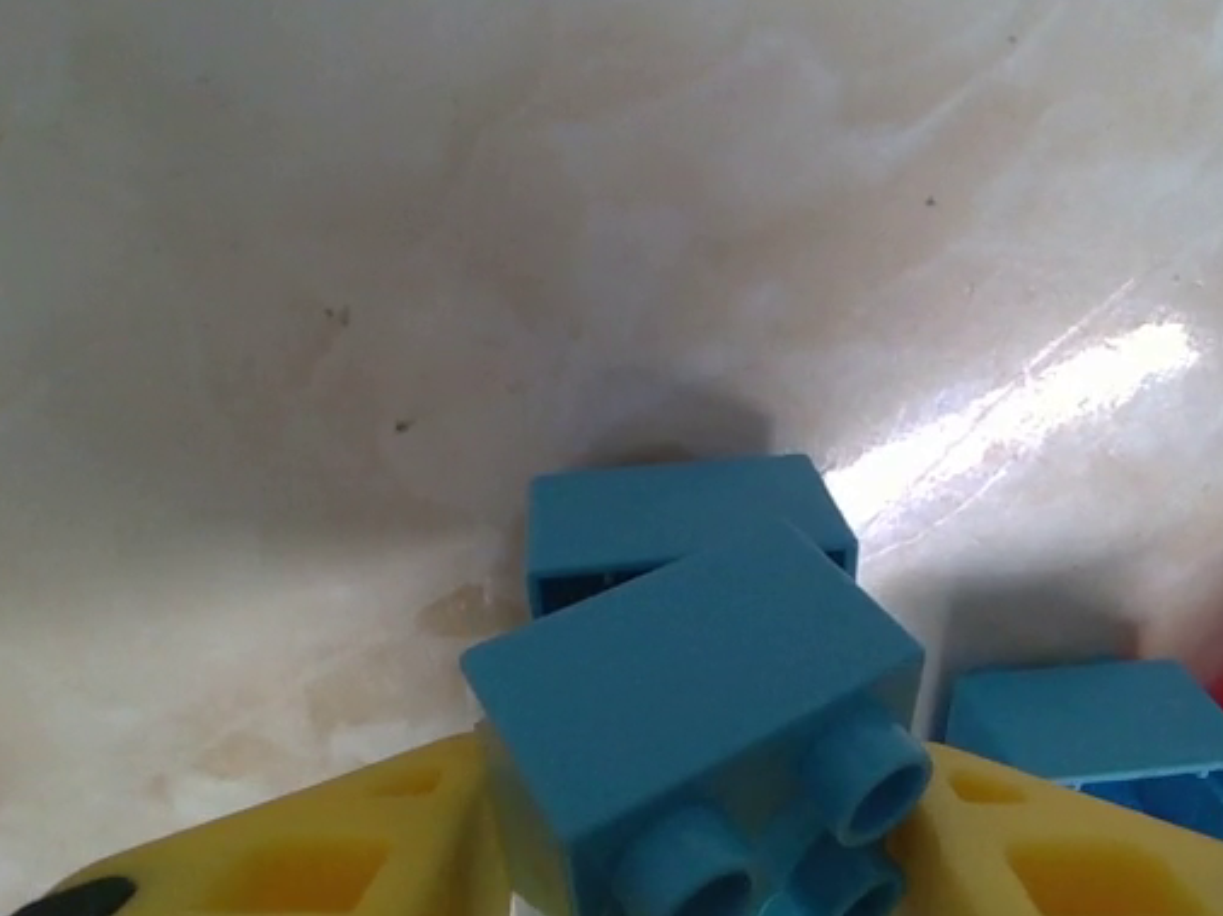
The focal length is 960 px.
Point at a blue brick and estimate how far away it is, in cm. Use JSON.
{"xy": [711, 760], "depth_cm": 6.9}
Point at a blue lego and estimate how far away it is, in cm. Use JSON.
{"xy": [1129, 733], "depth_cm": 11.4}
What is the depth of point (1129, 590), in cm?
12.9
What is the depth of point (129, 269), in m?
0.094
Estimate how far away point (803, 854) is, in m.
0.079
